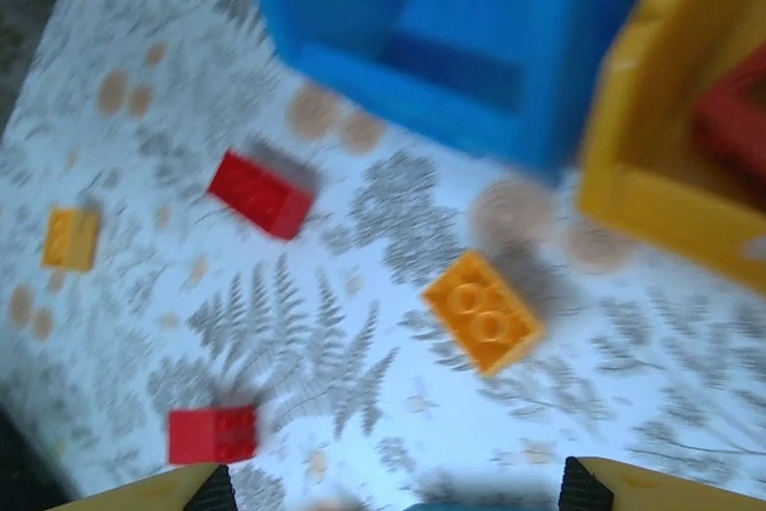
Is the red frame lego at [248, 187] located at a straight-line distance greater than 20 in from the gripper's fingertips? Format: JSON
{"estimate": false}
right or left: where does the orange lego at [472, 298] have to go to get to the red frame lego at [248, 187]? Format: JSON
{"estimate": "left"}
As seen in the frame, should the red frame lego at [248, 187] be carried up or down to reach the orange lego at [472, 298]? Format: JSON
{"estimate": "down"}
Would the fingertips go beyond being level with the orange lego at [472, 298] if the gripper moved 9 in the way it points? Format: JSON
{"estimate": true}
